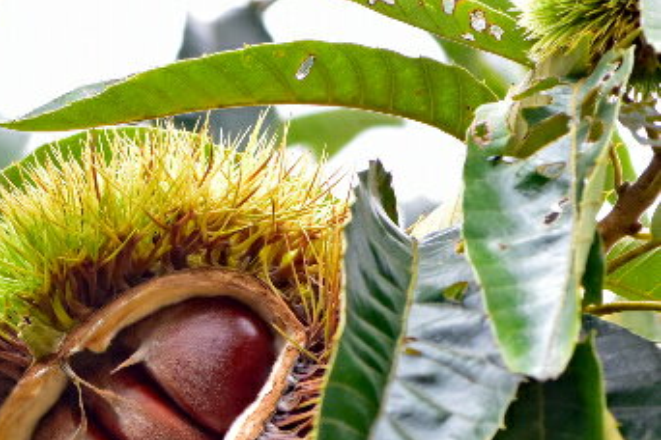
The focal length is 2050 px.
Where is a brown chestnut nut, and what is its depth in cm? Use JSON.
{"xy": [205, 356], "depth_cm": 36.0}
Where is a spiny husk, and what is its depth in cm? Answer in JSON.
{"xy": [31, 315], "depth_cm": 36.7}
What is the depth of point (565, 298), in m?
0.30
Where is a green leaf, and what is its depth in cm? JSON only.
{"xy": [273, 87], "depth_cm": 39.1}
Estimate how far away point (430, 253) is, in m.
0.34
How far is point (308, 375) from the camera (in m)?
0.35
